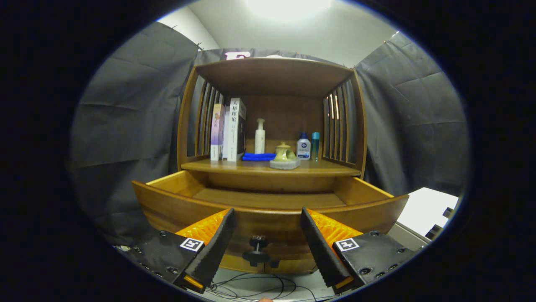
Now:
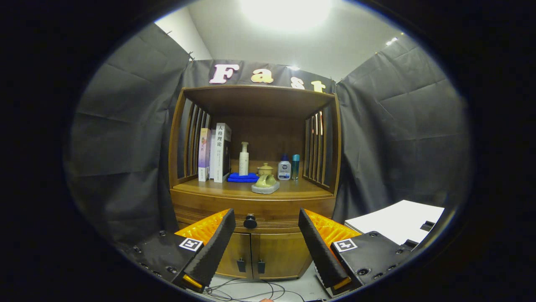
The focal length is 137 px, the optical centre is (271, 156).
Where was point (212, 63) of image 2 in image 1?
[222, 52]
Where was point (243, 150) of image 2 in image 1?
[259, 127]
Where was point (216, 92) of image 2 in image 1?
[229, 68]
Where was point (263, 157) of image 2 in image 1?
[280, 137]
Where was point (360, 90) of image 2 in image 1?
[374, 76]
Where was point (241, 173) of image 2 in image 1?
[257, 151]
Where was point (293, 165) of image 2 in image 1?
[313, 144]
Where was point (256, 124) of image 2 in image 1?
[272, 103]
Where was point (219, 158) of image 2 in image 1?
[233, 135]
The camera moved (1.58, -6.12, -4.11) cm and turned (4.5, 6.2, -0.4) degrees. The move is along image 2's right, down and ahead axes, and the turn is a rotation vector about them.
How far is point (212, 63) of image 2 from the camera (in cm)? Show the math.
Match in image 1: (222, 52)
Lens distortion: too large to triangulate
Estimated depth ≈ 107.2 cm
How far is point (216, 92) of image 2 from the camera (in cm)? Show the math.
Match in image 1: (229, 68)
Lens distortion: too large to triangulate
Estimated depth ≈ 40.9 cm
